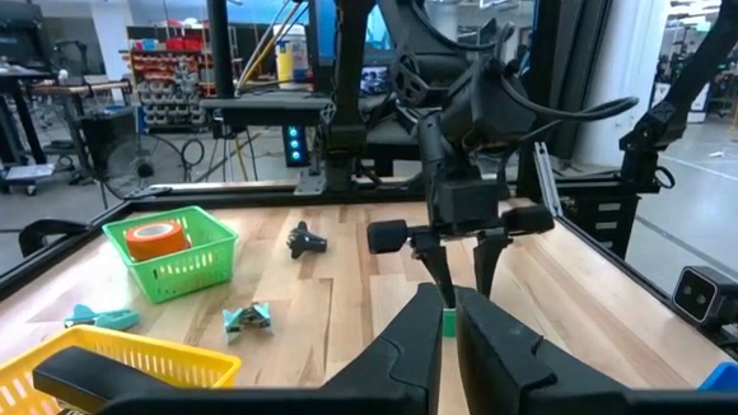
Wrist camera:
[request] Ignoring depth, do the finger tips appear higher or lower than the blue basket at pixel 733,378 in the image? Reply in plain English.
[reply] In the image, the finger tips appear higher than the blue basket at pixel 733,378.
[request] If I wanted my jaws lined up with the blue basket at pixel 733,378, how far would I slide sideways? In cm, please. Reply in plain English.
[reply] Estimate: 19.0 centimetres to the right.
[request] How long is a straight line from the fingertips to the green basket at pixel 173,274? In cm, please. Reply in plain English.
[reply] Something like 42.9 centimetres.
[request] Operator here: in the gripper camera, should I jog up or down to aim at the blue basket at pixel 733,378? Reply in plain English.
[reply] Go down to aim at the blue basket at pixel 733,378.
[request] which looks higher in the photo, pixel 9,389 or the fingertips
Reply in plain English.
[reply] In the photo, the fingertips appear higher than pixel 9,389.
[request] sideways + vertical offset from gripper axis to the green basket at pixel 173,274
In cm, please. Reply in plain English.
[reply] The in-plane displacement from the gripper axis to the green basket at pixel 173,274 amounts to 26.8 centimetres to the left and 13.9 centimetres down.
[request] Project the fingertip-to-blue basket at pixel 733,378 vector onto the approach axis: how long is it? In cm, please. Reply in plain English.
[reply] Estimated 11.1 centimetres.
